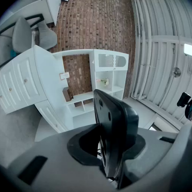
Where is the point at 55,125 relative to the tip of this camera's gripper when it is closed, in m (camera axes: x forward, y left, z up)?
(0.401, 0.464, -0.250)

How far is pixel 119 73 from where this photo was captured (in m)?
1.115

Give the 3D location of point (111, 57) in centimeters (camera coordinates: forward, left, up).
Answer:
(73.4, -22.5, 58.3)

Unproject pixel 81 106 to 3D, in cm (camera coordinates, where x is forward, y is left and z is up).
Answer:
(117.5, 31.1, -23.0)

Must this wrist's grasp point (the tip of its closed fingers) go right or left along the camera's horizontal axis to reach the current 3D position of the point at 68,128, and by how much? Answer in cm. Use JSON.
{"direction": "left", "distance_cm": 37.2}

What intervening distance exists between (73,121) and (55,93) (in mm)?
674

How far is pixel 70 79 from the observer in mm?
983

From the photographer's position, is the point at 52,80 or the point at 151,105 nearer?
the point at 52,80

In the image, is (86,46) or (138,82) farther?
(138,82)

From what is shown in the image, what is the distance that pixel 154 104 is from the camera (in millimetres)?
1199

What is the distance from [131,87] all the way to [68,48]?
1.943m

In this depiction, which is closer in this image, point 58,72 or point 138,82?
point 58,72

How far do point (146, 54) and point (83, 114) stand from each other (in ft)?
6.933

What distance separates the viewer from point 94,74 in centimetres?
79.6

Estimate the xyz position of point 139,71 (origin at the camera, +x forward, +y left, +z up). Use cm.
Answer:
(112.7, -111.1, 63.2)

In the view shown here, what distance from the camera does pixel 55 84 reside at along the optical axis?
1.937 ft

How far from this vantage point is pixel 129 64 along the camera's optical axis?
124.3cm

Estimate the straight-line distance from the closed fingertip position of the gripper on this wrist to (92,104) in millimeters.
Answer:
1111

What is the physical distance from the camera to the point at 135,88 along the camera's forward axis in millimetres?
1491

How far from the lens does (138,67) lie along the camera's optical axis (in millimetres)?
1196

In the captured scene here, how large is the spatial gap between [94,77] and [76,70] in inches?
15.03

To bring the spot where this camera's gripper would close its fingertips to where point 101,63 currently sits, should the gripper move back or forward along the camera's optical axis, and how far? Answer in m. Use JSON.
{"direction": "forward", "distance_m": 0.632}

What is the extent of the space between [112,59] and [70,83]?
2.727 feet

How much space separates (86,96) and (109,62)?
0.674 metres

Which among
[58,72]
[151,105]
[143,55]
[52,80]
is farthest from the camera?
[151,105]

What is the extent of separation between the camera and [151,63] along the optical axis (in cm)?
96.1

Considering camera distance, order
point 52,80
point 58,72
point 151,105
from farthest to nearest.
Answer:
point 151,105 > point 58,72 > point 52,80
